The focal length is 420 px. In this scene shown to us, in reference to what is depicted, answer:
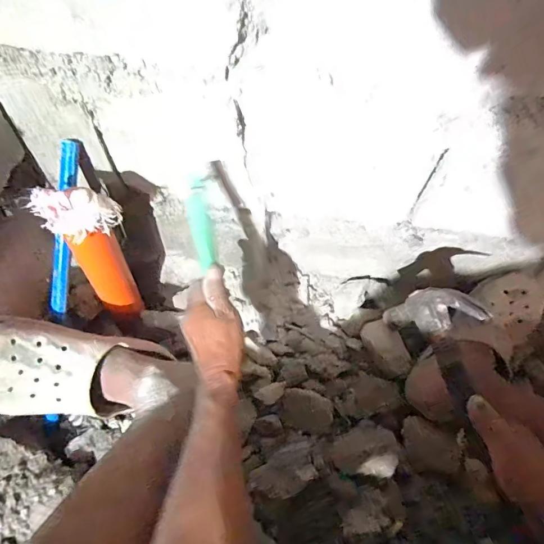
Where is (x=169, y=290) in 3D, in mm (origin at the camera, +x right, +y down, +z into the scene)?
(-187, 34, 760)

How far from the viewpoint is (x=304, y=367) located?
0.641 m

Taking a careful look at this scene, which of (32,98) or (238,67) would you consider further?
(32,98)

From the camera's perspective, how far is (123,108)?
0.470 meters

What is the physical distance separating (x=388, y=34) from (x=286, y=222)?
309 mm

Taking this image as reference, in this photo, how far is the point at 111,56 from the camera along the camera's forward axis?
1.402ft

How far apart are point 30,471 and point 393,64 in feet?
2.043

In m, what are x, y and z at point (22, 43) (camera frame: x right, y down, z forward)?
(-0.252, -0.231, 0.421)

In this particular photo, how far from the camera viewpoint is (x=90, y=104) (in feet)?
1.538

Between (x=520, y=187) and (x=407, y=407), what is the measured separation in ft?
1.155

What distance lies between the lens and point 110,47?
1.376ft

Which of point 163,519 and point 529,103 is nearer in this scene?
point 163,519

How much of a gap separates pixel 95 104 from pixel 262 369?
1.382ft

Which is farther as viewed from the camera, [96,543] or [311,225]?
[311,225]

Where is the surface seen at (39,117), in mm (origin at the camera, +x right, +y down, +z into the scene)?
(-282, -187, 504)

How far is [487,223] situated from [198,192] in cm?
38.9

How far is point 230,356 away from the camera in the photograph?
1.495ft

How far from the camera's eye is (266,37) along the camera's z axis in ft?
1.328

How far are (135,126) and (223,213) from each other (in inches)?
7.14

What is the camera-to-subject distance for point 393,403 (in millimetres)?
644

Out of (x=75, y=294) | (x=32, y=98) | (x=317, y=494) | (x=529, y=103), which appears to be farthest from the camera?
(x=75, y=294)

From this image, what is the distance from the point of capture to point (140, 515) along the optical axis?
0.402m

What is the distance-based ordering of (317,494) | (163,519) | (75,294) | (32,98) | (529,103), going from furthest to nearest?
(75,294) > (317,494) > (32,98) > (529,103) > (163,519)
